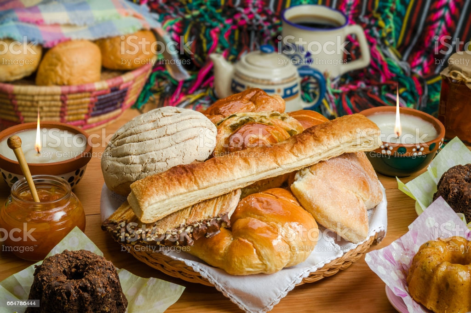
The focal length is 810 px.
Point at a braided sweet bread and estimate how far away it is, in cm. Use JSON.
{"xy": [261, 236], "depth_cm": 83.6}
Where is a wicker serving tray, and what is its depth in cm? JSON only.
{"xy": [195, 277], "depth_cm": 86.5}
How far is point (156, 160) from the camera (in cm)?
90.0
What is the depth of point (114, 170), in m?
0.92
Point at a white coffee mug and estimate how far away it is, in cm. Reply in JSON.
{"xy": [321, 39], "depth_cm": 129.6}
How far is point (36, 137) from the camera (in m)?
1.02
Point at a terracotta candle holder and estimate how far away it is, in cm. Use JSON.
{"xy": [404, 151], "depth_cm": 104.1}
